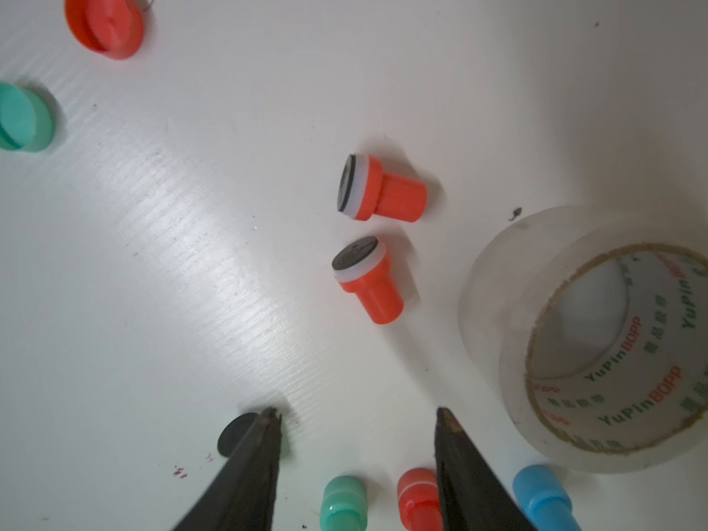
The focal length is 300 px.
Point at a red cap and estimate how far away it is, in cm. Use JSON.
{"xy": [106, 23], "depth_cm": 12.1}
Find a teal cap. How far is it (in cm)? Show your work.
Position in the image: (342, 509)
Opposite edges: (322, 503), (367, 503)
Apparent size = 367 - 322 = 45 px
True size: about 2.4 cm
Distance = focal length * true size / apparent size = 300 * 2.4 / 45 = 16.0 cm
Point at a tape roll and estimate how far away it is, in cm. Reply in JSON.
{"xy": [613, 319], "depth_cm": 15.8}
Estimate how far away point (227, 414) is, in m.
0.16
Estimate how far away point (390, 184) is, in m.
0.12
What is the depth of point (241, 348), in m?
0.15
